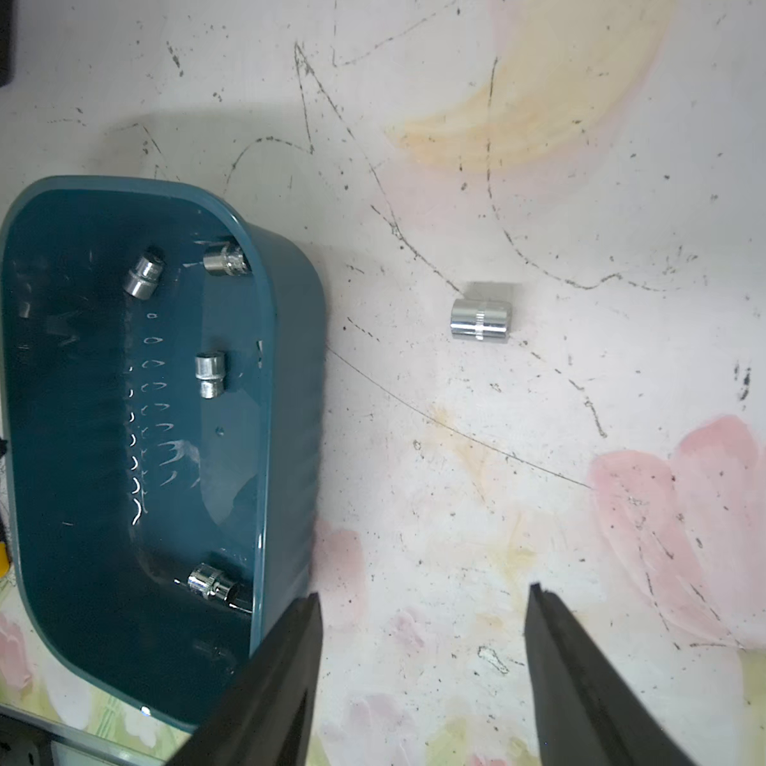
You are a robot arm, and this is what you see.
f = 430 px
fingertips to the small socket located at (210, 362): 204 millimeters.
